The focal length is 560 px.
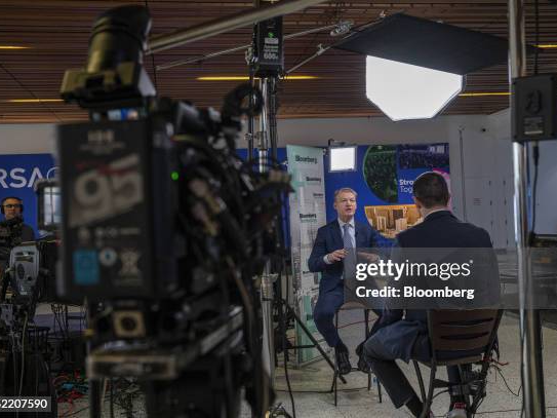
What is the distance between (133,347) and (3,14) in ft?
14.4

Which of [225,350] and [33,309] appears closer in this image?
[225,350]

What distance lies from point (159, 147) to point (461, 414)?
221 cm

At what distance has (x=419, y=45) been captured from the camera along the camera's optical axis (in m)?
2.55

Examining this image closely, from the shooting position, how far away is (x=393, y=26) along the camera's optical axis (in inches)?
91.8

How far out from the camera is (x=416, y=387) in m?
4.35

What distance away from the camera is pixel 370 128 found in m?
10.1

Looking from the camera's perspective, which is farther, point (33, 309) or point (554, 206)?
point (554, 206)

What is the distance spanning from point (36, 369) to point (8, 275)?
546 millimetres

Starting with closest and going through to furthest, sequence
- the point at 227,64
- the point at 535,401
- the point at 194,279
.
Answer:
the point at 194,279
the point at 535,401
the point at 227,64

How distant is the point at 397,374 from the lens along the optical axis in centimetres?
290

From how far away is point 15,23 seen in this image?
4734mm

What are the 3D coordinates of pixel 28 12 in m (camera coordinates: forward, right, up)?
(4.51, -1.99, 1.56)

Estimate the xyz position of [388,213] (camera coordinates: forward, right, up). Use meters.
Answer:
(9.87, 1.93, -0.07)

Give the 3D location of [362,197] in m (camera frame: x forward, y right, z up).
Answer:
(9.86, 1.47, 0.20)

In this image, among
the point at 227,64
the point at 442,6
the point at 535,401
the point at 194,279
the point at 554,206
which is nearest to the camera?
the point at 194,279

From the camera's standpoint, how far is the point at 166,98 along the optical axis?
1089 millimetres

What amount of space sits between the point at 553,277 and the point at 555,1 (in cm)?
444

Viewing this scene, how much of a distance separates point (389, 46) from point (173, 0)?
7.93 ft

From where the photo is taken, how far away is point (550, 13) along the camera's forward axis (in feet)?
16.1

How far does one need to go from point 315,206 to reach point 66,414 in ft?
9.06

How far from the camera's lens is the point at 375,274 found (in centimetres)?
380

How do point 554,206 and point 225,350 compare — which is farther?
point 554,206
